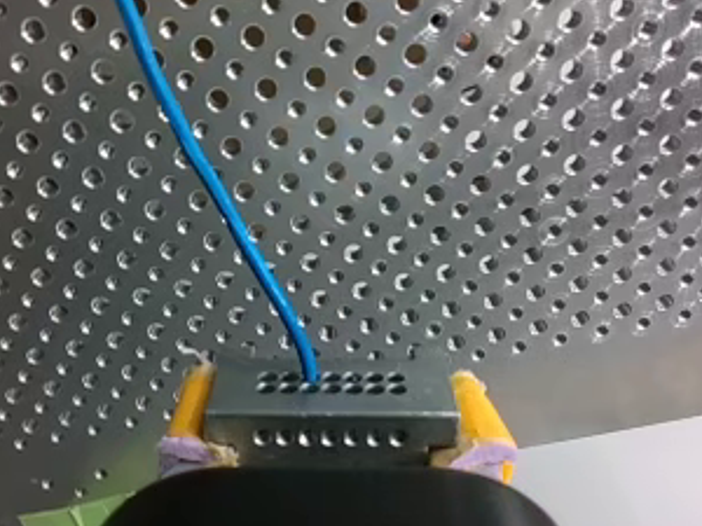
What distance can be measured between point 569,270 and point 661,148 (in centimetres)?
6.4

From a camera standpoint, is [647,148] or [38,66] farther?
[647,148]

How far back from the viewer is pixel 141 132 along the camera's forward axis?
28.6 centimetres

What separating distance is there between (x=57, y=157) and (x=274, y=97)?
0.095 metres

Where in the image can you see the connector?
(340, 421)

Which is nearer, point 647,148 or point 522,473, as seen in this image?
point 647,148

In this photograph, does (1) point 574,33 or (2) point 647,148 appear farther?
(2) point 647,148

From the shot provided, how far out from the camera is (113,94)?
0.279 m

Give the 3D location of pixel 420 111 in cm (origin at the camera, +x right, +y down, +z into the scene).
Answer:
(2.8, -6.3, 29.4)

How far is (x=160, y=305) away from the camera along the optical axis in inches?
12.78

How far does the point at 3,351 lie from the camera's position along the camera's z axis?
1.086ft

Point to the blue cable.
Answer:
(211,183)

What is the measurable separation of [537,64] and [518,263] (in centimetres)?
8.9

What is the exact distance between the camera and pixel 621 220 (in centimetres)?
32.0

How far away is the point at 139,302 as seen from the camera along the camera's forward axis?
0.324 m

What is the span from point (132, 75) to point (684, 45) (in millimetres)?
217

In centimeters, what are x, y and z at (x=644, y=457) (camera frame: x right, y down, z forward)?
(16.0, 10.6, 39.0)

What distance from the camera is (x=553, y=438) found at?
14.95 inches

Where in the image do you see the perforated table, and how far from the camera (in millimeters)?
[583,164], 307 millimeters

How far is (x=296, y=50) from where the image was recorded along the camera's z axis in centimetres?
27.6
